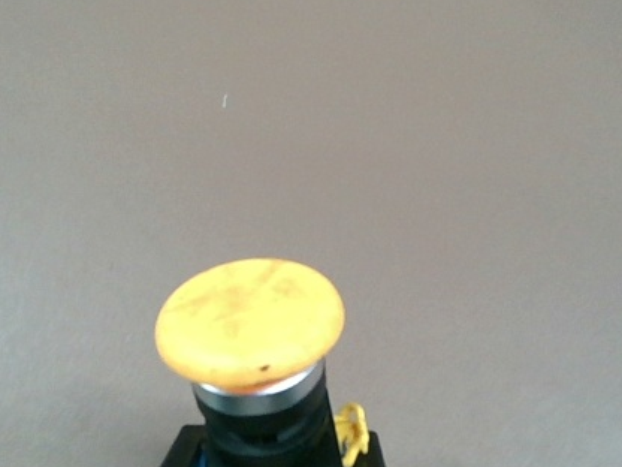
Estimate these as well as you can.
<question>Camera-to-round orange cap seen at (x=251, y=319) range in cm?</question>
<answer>I'd say 11.1 cm.</answer>
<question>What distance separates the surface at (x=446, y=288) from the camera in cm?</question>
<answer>I'd say 26.1 cm.</answer>
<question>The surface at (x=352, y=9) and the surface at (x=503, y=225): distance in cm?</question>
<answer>About 15.8 cm.</answer>
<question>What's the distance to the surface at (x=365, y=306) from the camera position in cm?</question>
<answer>25.9 cm, roughly.</answer>
